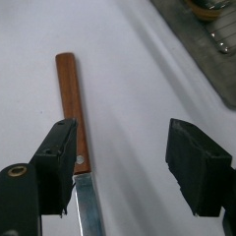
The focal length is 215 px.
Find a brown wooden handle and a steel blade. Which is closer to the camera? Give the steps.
Brown wooden handle: at (71, 98), depth ≈ 16.5 cm
Steel blade: at (87, 210), depth ≈ 14.5 cm
Comparison: 14.5 < 16.5
Closer: steel blade
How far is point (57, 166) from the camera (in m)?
0.070
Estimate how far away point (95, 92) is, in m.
0.176
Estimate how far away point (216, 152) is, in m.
0.070
